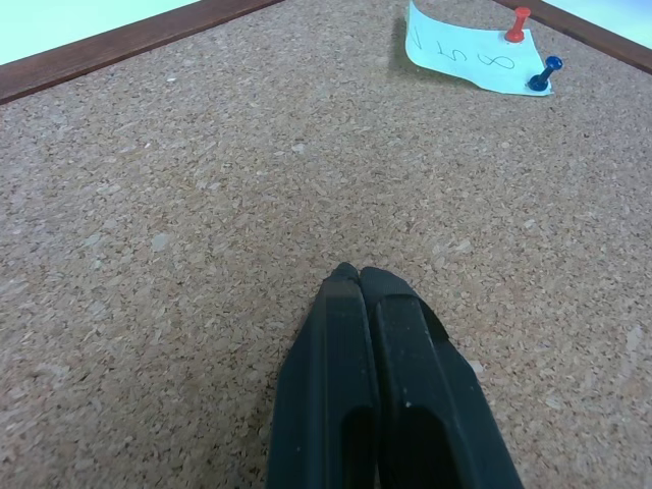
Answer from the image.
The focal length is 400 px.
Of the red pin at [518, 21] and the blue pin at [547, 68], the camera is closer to the blue pin.
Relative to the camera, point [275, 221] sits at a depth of 116 mm.
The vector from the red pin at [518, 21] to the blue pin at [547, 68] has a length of 41 mm.
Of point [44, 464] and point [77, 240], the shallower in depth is point [44, 464].
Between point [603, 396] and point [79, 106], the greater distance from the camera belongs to point [79, 106].
